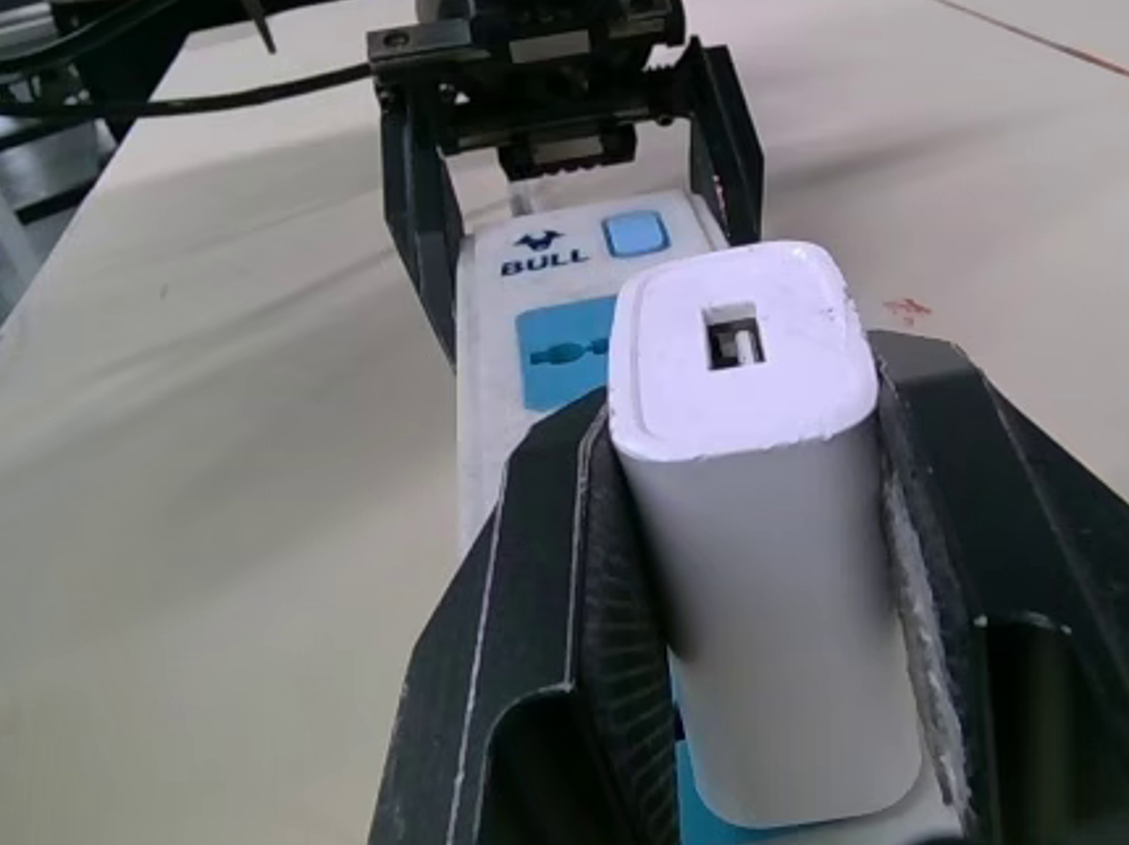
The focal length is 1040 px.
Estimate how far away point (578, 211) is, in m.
0.22
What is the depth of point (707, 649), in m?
0.09
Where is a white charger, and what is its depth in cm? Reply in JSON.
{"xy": [739, 355], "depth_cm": 9.3}
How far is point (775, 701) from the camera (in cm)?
9.0
